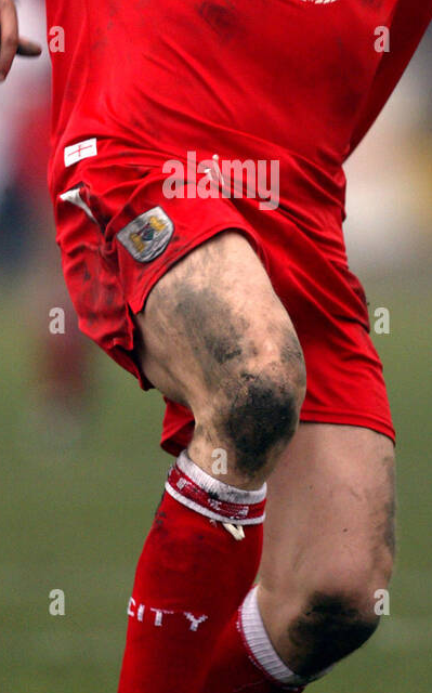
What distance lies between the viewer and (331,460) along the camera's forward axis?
22.8 ft

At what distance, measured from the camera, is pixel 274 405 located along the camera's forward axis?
5950 millimetres

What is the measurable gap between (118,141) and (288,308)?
0.48m

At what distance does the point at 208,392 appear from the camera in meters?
6.03

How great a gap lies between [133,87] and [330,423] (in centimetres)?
75

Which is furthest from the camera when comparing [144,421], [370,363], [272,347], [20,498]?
[144,421]

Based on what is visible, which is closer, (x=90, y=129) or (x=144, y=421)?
(x=90, y=129)

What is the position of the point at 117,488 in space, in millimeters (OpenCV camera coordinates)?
(-435, 628, 17323)

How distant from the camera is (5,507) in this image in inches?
643

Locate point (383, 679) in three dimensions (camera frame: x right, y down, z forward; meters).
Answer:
(0.46, 0.92, 10.88)

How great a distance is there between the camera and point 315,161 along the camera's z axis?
694cm

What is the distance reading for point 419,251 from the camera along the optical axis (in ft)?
132

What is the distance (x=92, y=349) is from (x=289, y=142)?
16925 mm

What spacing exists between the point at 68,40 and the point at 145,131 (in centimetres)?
52

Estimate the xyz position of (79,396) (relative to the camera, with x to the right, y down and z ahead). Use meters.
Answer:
(-0.74, 0.27, 21.38)

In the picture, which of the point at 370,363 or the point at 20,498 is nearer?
the point at 370,363

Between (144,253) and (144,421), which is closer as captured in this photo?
(144,253)

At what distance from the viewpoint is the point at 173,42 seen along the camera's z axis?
6.71 metres

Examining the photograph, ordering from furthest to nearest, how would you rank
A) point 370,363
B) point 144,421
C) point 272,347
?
point 144,421 > point 370,363 > point 272,347

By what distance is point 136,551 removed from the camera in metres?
14.3

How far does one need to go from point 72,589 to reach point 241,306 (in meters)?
6.98

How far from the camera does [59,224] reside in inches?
269

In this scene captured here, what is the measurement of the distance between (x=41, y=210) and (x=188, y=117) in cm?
2320
